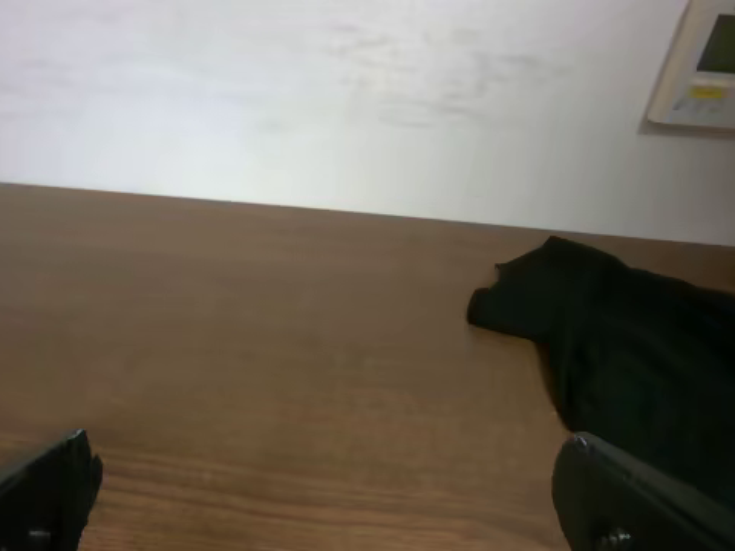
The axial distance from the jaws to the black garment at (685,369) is 0.23 m.
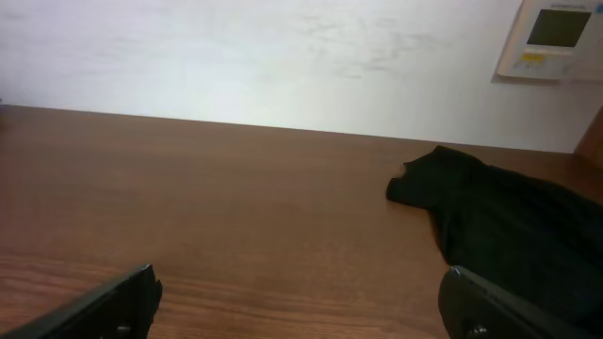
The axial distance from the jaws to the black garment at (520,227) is 0.23 m.
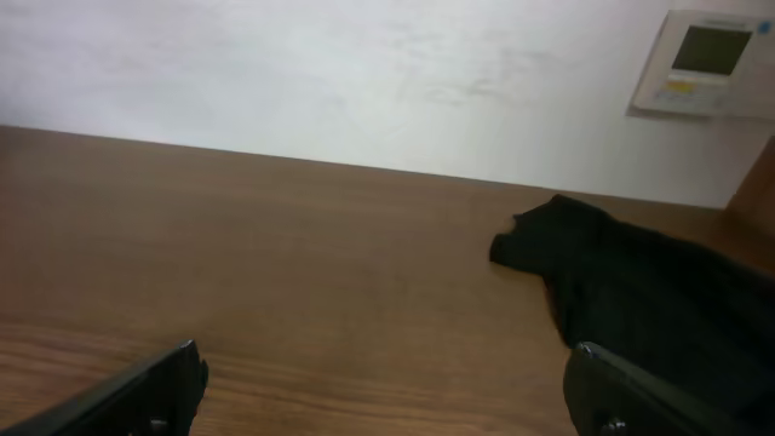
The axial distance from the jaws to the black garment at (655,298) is 0.24 m.
